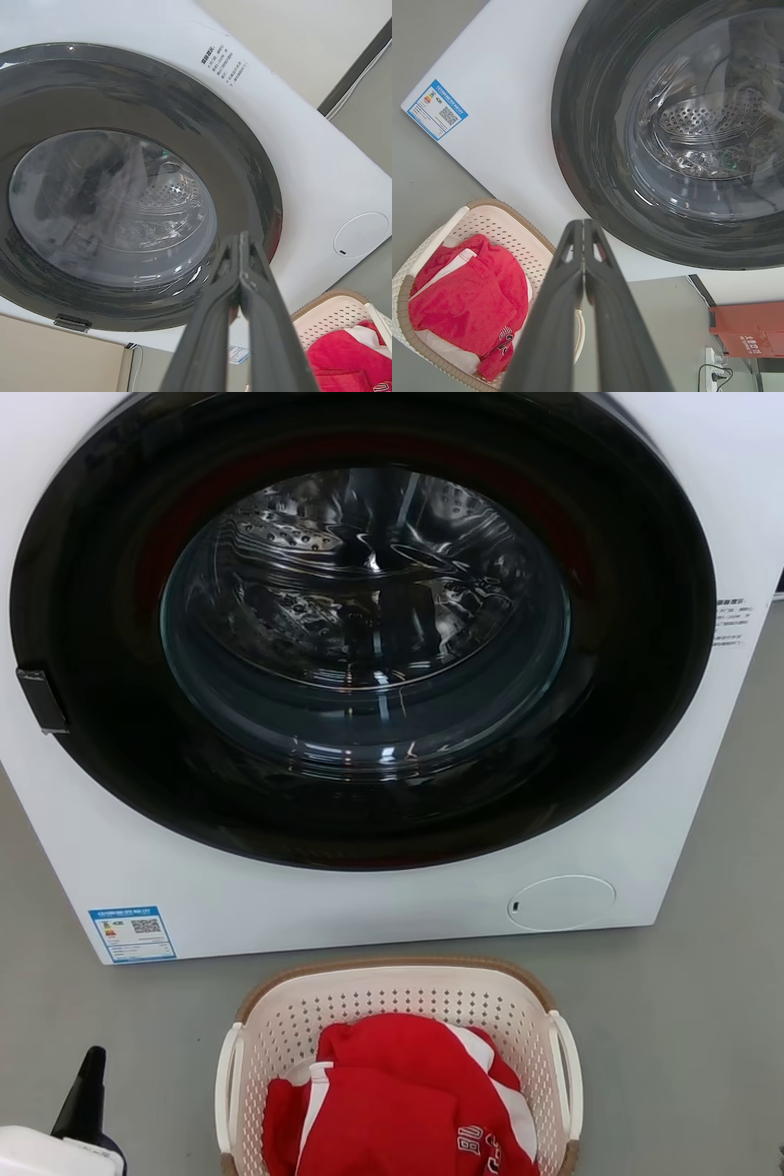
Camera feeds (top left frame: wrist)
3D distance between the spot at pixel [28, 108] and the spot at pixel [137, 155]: 13 cm.
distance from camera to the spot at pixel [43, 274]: 47 cm.
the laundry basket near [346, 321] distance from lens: 42 cm.
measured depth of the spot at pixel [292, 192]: 37 cm.
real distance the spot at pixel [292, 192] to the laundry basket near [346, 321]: 25 cm.
